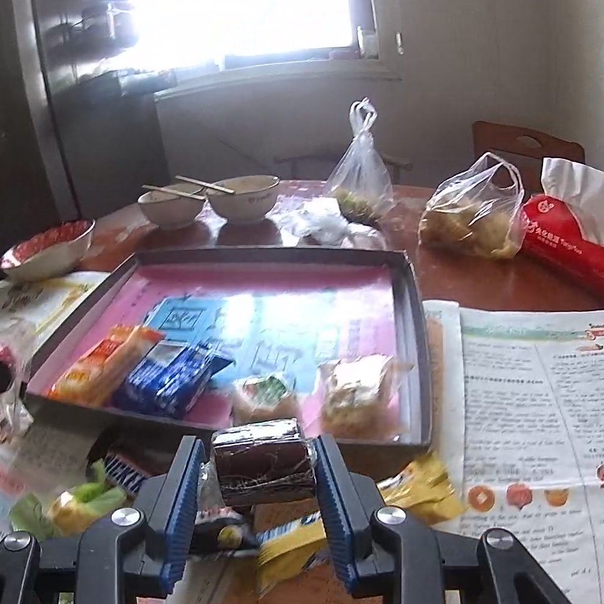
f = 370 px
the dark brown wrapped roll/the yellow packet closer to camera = dark brown wrapped roll
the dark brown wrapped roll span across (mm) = 28
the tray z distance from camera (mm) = 259
